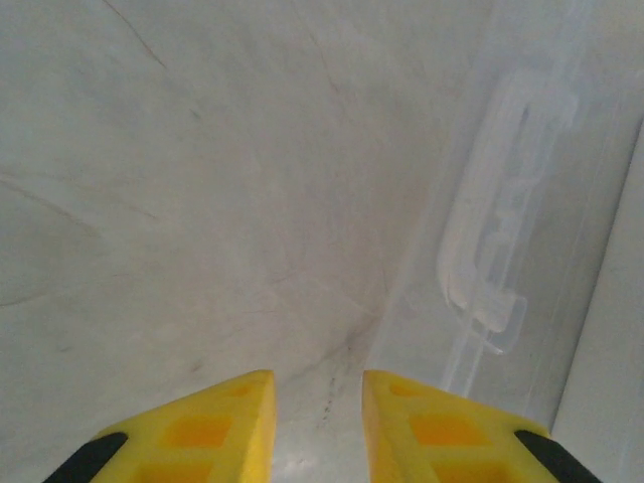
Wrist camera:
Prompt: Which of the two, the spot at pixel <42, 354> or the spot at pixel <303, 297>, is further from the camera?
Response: The spot at pixel <303, 297>, I'd say.

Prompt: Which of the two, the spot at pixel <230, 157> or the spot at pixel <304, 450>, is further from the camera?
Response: The spot at pixel <304, 450>, I'd say.

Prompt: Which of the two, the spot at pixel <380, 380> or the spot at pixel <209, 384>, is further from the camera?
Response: The spot at pixel <209, 384>, I'd say.

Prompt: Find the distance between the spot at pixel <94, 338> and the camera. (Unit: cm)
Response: Roughly 11 cm from the viewpoint.

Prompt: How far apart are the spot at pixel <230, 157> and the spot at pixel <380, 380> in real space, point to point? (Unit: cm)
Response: Around 9 cm.

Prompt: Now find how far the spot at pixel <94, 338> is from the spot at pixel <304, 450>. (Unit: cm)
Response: About 9 cm, straight-line.

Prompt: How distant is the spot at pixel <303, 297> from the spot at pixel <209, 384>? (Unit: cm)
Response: ~4 cm

